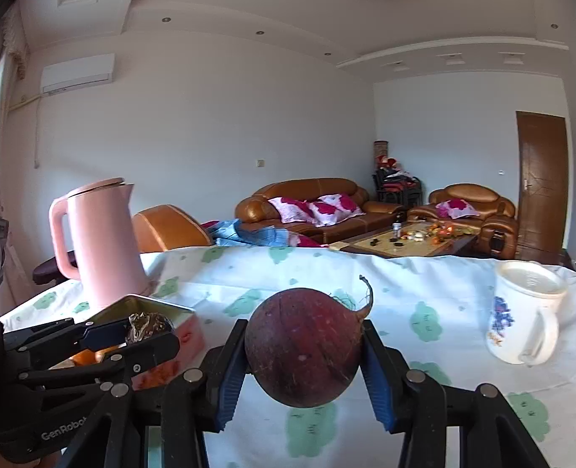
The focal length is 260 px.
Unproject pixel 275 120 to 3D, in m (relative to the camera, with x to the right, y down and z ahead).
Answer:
(-0.168, -1.458, 3.079)

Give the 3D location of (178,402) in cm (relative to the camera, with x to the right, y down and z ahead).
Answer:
(-3.2, 4.7, 5.7)

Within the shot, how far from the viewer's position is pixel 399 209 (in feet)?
10.932

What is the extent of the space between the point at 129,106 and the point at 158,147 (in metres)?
0.574

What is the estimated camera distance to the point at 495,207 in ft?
8.577

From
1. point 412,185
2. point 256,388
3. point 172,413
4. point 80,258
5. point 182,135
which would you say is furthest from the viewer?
point 412,185

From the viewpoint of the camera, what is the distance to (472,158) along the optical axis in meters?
3.112

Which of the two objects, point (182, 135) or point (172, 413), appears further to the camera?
point (182, 135)

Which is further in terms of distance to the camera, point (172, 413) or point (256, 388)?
point (256, 388)

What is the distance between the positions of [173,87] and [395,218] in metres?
3.120

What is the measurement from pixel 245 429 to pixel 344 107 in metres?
4.379

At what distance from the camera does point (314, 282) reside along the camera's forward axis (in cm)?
38.4

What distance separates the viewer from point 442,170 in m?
3.544

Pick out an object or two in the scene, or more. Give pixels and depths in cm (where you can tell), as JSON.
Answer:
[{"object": "white mug", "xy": [524, 310]}, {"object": "round dark red fruit", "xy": [303, 345], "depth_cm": 8.6}, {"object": "gold tin", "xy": [160, 306], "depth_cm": 31.2}]

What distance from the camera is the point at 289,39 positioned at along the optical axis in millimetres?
2760

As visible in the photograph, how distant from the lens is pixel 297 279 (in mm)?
395

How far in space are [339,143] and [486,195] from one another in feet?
7.662

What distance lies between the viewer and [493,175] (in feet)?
9.520
